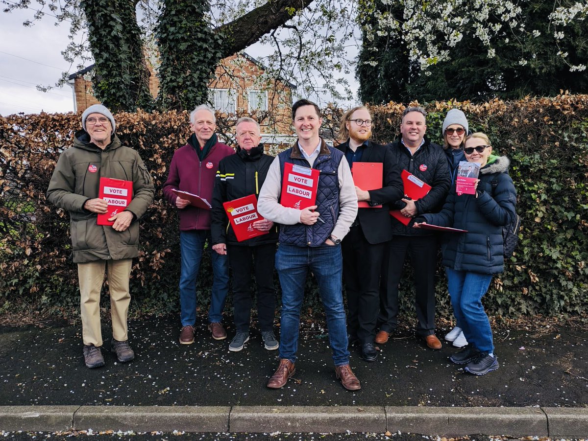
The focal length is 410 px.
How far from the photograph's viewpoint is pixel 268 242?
4.14 m

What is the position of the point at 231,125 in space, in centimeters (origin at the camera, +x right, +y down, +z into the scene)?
(-82, -125, 543)

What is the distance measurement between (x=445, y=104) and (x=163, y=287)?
4.29m

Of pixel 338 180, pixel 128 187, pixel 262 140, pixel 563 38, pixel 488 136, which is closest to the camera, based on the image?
pixel 338 180

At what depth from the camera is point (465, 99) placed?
1413 centimetres

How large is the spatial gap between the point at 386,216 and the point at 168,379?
2513 mm

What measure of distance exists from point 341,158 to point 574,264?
3.53 m

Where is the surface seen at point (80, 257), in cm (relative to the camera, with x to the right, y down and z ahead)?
(-197, 34, 383)

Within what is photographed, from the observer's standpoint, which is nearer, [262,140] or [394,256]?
[394,256]

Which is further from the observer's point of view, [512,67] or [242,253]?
[512,67]

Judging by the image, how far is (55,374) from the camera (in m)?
3.90

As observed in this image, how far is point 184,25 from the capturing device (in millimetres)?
6688

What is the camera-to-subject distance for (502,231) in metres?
3.68

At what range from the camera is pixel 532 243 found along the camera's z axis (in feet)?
16.4

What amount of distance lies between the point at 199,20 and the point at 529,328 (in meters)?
6.62

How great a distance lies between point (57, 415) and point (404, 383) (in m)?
2.86

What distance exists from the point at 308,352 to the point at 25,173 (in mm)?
3980

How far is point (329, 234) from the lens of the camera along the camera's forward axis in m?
3.37

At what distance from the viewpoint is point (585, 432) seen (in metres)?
3.10

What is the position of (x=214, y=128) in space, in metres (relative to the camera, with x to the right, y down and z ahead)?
(-0.85, -0.98, 4.42)

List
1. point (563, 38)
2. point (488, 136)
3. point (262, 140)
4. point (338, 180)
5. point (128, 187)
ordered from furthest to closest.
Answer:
point (563, 38) → point (262, 140) → point (488, 136) → point (128, 187) → point (338, 180)

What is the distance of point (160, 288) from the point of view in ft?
18.1

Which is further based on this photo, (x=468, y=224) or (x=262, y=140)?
(x=262, y=140)
